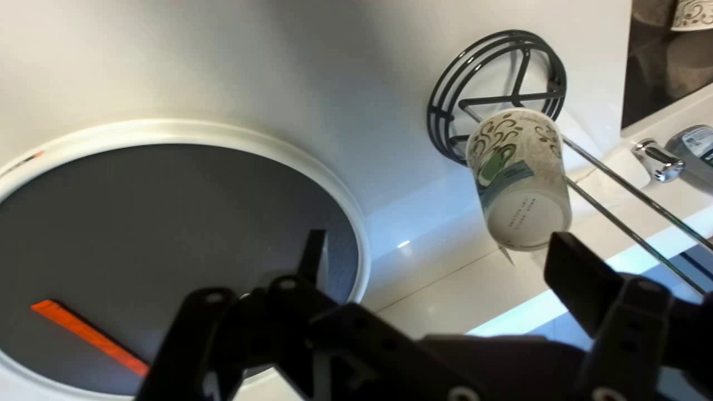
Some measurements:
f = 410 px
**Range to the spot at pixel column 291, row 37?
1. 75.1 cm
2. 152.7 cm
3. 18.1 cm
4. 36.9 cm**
4.

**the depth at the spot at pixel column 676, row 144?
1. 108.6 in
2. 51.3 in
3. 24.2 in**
3.

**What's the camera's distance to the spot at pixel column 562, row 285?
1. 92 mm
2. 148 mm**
2.

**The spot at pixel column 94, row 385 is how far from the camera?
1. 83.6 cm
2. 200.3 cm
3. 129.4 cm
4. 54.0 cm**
4.

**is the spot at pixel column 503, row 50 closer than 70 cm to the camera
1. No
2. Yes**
2.

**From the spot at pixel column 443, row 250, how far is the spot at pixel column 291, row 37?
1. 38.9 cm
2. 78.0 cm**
1.

